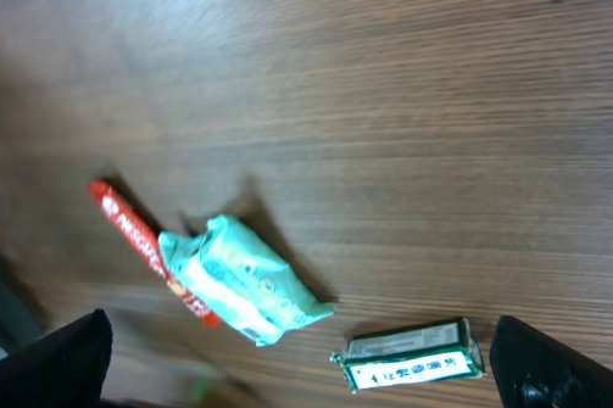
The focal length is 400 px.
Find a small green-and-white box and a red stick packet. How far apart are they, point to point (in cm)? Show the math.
Small green-and-white box: pixel (412, 353), depth: about 27.1 cm
Red stick packet: pixel (144, 250), depth: about 31.3 cm
Difference in the image plane: about 21.1 cm
Depth difference = 31.3 - 27.1 = 4.2 cm
Distance = sqrt(difference in the image plane^2 + depth difference^2) = sqrt(21.1^2 + 4.2^2) = 21.5 cm
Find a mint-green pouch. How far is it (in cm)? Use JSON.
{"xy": [238, 278], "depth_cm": 26.9}
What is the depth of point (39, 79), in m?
0.27
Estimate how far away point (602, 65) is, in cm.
18.0
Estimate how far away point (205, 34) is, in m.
0.22
